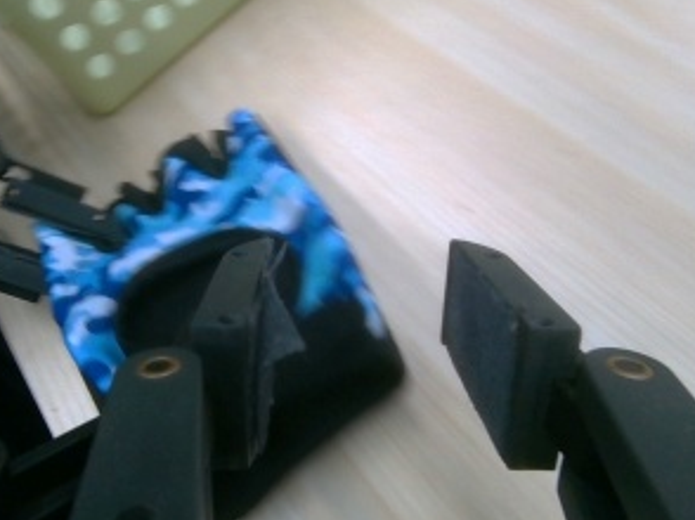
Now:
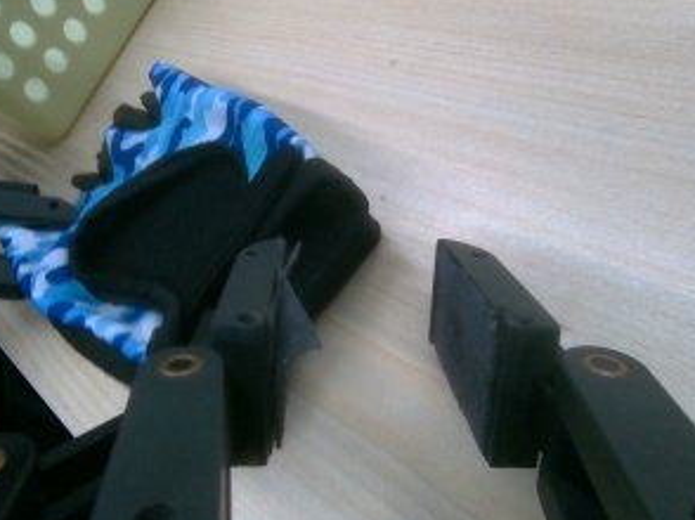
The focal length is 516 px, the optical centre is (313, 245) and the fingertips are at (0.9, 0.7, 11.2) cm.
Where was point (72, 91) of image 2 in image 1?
[133, 73]
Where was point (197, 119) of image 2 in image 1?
[266, 198]
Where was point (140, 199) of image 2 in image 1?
[189, 268]
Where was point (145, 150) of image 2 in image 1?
[204, 199]
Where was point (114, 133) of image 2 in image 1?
[177, 166]
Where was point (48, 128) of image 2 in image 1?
[97, 102]
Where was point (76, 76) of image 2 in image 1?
[143, 61]
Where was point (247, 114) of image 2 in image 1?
[315, 225]
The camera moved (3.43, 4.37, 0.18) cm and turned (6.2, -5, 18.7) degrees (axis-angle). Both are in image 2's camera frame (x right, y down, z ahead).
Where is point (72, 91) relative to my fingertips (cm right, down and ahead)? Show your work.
Match in image 1: (133, 73)
Lens distortion: small
Corrected for the turn = (133, 73) rotated by (-6.2, 5, -18.7) degrees = (151, 192)
Parallax in y = 192 − 91 = 101 px
Pixels from centre = 192 − 245 = -53 px
Depth = (focal length × move down − pixels from centre × move ahead) ÷ parallax = (516 × 4.37 − (-53) × 0.18) ÷ 101 = (2254.92 − (-9.54)) ÷ 101 = 2264.46 ÷ 101 = 22.4 cm
Right of the camera ≈ -10.6 cm
Down from the camera ≈ -6.8 cm
Offset = (right, down, depth) − fingertips = (-10.6, -6.8, 22.4) − (0.9, 0.7, 11.2) = (-11.5, -7.5, 11.2) cm
Between the fingers? no
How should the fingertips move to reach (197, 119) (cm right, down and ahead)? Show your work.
Match in image 1: (266, 198)
Lens distortion: small
Corrected for the turn = (266, 198) rotated by (-6.2, 5, -18.7) degrees = (307, 263)
Parallax in y = 263 − 119 = 144 px
Pixels from centre = 263 − 245 = 18 px
Depth = (focal length × move down − pixels from centre × move ahead) ÷ parallax = (516 × 4.37 − 18 × 0.18) ÷ 144 = (2254.92 − 3.24) ÷ 144 = 2251.68 ÷ 144 = 15.6 cm
Right of the camera = (x − centre x) × depth ÷ focal length = (197 − 313) × 15.6 ÷ 516 = -3.5 cm
Down from the camera = (y − centre y) × depth ÷ focal length = (119 − 245) × 15.6 ÷ 516 = -3.8 cm
Offset = (right, down, depth) − fingertips = (-3.5, -3.8, 15.6) − (0.9, 0.7, 11.2) = (-4.4, -4.5, 4.4) cm
Between the fingers? no
